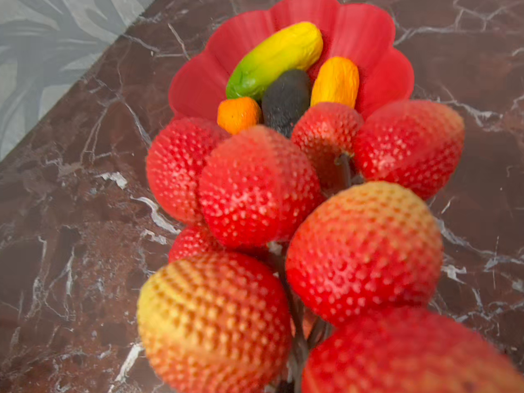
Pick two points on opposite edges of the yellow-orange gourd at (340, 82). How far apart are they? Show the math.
Real size ≈ 4.5 cm
Edge pixels: (315, 80), (358, 84)
Size in pixels = √((358 - 315)² + (84 - 80)²) = 43 px
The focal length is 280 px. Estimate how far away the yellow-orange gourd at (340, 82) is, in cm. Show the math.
Distance from the camera = focal length · real size / size in pixels = 280 · 4.5 / 43 = 29.3 cm
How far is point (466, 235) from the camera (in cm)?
24.0
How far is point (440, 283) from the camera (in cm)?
23.1
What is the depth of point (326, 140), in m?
0.112
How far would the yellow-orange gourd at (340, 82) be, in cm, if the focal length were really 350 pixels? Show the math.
Distance from the camera = focal length · real size / size in pixels = 350 · 4.5 / 43 = 36.6 cm
